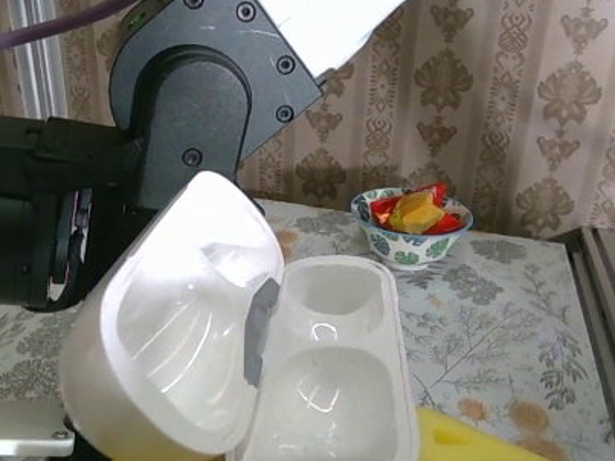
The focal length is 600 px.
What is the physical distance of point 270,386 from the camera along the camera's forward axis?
0.227 feet

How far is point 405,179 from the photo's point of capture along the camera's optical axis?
0.75 meters

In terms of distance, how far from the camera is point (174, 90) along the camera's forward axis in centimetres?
19.1

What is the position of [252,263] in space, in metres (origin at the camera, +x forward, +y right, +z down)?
(0.090, -0.008, 0.005)

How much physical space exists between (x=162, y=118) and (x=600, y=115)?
0.60m

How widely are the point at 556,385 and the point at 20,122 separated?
15.82 inches

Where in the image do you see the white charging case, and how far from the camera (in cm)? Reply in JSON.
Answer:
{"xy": [322, 364], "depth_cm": 7.2}

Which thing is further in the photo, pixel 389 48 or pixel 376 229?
pixel 389 48

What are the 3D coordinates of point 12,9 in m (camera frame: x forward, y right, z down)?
(0.771, -0.382, -0.286)

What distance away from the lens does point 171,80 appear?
0.19 meters

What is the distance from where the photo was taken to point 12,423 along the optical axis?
23.0cm

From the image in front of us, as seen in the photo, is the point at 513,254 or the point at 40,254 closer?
the point at 40,254

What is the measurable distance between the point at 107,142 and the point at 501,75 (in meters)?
0.55

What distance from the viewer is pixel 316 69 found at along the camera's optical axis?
0.21 meters

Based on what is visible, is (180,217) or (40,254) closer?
(180,217)

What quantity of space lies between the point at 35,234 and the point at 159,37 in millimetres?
83

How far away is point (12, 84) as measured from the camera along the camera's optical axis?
2.605 feet

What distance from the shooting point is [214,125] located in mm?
200
